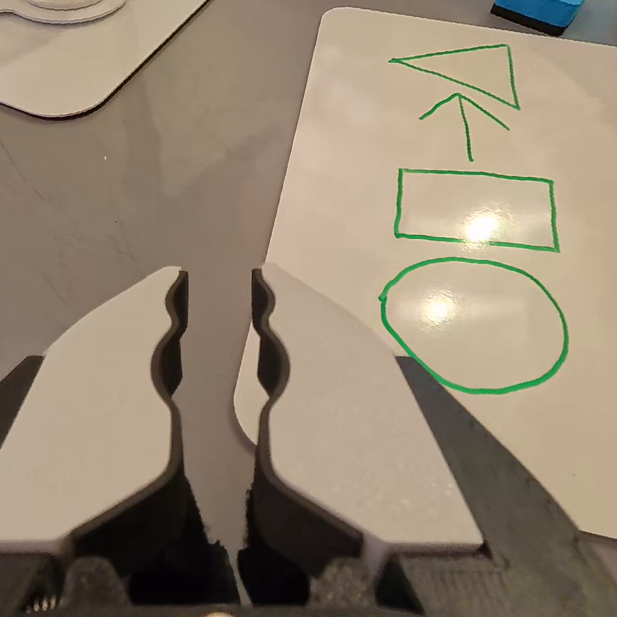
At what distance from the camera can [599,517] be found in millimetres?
190

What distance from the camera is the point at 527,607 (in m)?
0.06

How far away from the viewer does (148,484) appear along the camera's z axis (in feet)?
0.22

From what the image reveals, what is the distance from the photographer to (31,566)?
0.177 ft

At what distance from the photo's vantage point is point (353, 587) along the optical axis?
5.9cm

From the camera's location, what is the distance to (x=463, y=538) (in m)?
0.07

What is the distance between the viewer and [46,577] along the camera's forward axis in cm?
5.5

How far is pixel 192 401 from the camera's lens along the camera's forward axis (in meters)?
0.18

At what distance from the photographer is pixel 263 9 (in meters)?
0.34
